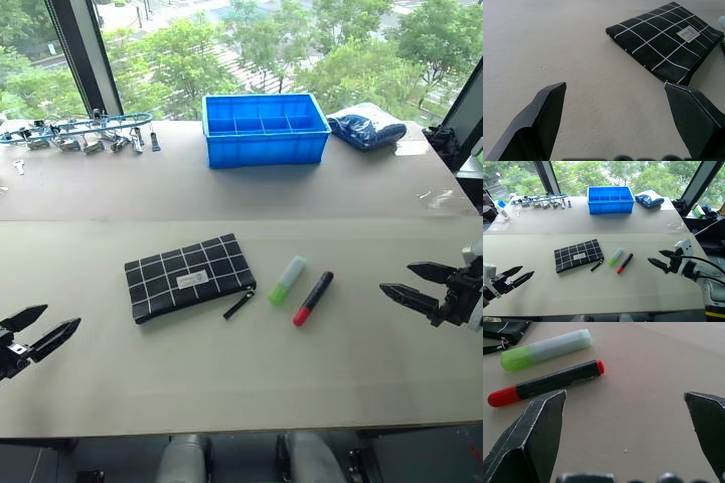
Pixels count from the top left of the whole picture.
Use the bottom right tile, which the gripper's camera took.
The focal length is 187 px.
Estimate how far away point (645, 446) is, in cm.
14.2
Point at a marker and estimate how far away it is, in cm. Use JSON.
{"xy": [548, 383], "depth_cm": 18.6}
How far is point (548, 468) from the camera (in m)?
0.070
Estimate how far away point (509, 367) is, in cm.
21.1
